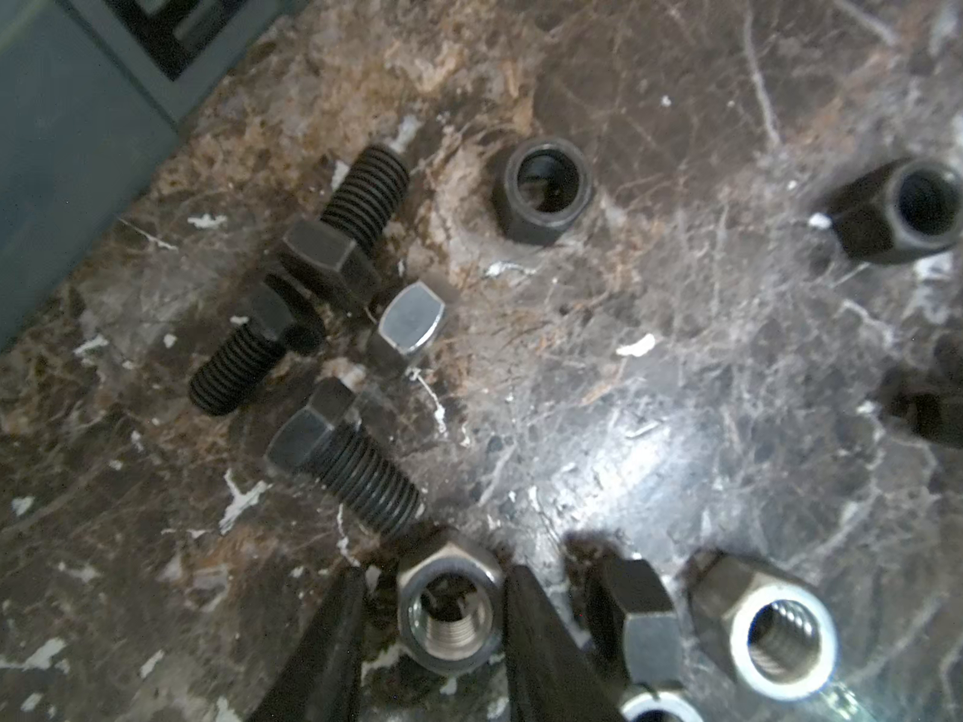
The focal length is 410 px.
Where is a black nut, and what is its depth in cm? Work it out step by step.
Position in the image: (544, 182)
Edge pixels: (503, 171), (581, 212)
Span in the image = sqrt((581 - 503)^2 + (212 - 171)^2) = 88 px
Physical span ≈ 2.0 cm
Depth = focal length * physical span / span in the image = 410 * 2.0 / 88 = 9.3 cm
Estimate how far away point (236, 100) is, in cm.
10.6
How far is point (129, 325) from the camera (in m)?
0.102
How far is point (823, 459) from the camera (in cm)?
10.2
